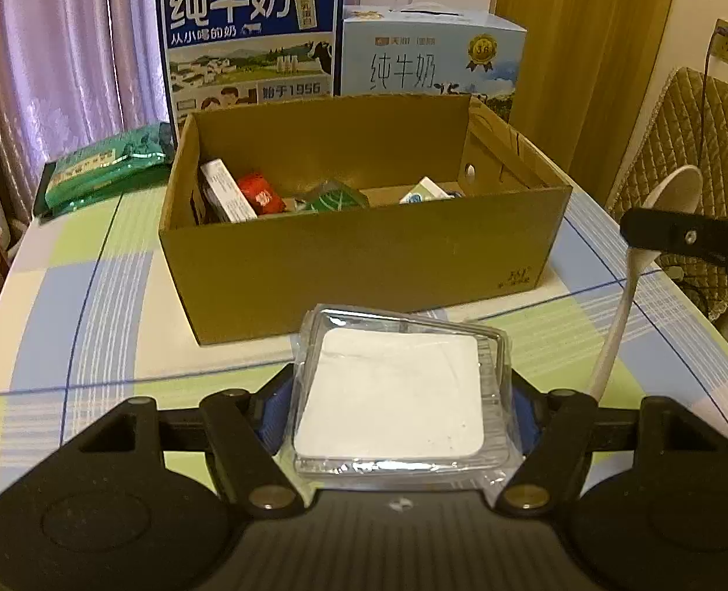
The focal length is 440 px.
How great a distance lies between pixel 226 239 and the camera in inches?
11.26

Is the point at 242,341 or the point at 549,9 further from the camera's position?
the point at 549,9

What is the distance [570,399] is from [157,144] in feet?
1.910

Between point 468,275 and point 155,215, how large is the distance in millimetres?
376

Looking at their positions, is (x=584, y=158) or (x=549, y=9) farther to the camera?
(x=584, y=158)

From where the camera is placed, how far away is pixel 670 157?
0.739 meters

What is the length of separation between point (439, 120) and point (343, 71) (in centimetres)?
14.1

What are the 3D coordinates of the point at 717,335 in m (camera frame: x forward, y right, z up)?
(0.378, 0.405, -0.055)

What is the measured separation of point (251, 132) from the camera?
0.438 metres

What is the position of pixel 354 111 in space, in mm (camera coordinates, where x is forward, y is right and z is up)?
(449, -13, 202)

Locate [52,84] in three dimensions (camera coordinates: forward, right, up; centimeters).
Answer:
(105.0, -106.9, 67.3)

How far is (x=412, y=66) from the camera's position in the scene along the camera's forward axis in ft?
1.684

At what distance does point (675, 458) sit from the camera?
5.8 centimetres

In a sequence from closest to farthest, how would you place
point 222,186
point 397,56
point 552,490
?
point 552,490, point 222,186, point 397,56

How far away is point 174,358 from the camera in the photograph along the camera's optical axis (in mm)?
354

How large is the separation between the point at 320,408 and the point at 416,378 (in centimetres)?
3.1

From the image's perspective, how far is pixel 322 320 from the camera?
14.9 cm

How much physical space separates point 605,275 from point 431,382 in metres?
0.408

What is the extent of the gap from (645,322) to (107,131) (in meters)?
1.583

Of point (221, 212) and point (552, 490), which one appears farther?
point (221, 212)

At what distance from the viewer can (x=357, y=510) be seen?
6.0 centimetres

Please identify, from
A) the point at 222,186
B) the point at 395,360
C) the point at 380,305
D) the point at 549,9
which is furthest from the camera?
the point at 549,9

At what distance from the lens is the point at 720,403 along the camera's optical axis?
12.43 inches
